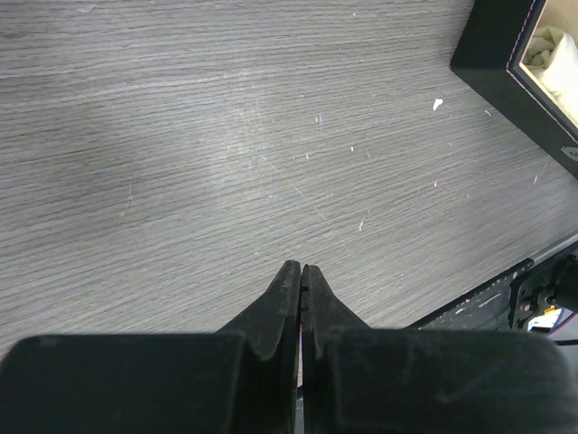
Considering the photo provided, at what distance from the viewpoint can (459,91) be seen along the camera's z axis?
11.39 inches

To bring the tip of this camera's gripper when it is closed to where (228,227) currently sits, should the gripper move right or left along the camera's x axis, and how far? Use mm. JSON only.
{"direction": "left", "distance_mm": 38}

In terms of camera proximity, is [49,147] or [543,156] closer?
[49,147]

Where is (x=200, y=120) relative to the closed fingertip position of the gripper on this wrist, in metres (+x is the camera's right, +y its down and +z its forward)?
(-0.048, -0.067, 0.048)

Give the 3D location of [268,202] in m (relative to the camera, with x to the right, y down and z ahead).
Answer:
(-0.012, -0.008, 0.232)

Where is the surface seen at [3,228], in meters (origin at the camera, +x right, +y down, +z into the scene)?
(-0.121, 0.005, 0.169)

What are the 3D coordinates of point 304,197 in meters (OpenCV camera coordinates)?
(0.010, -0.012, 0.245)

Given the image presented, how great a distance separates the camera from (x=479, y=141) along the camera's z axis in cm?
32.0

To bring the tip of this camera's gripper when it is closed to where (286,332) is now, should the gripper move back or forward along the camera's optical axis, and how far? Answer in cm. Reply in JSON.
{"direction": "back", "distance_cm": 7.1}

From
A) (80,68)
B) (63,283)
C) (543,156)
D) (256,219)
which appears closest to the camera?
(80,68)

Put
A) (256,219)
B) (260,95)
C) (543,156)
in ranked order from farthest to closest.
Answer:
(543,156) > (256,219) > (260,95)

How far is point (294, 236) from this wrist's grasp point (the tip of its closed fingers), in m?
0.101

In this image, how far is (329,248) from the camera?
268mm

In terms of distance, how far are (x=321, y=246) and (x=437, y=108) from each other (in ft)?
0.438

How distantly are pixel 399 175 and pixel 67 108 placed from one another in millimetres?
210

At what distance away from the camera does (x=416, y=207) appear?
30.4cm

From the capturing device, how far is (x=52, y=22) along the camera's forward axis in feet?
0.513

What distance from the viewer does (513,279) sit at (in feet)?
1.401

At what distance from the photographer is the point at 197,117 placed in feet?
0.644

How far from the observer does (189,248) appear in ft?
0.706

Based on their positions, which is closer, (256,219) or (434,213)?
(256,219)

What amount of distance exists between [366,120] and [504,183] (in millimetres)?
191

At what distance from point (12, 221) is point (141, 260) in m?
0.058

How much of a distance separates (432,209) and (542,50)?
13.5 centimetres

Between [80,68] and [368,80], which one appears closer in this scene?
[80,68]

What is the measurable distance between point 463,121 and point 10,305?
31.3 centimetres

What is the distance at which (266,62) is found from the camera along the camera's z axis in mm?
206
